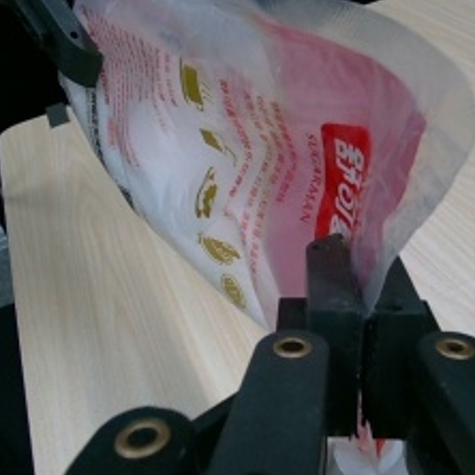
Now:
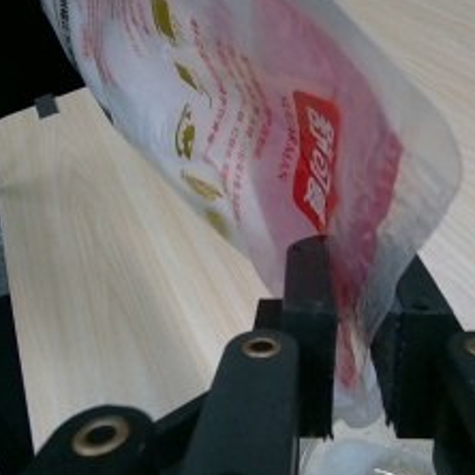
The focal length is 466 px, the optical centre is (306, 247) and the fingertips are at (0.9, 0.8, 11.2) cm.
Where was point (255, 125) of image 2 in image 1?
[279, 172]
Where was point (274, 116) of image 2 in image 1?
[300, 158]
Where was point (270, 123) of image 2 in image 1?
[295, 166]
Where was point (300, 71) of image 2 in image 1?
[330, 104]
